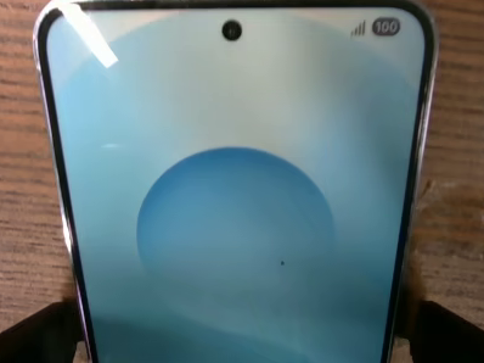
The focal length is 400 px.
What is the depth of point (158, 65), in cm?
7.3
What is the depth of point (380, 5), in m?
0.072
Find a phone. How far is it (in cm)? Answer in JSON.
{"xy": [237, 105], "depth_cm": 7.5}
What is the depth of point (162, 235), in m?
0.083
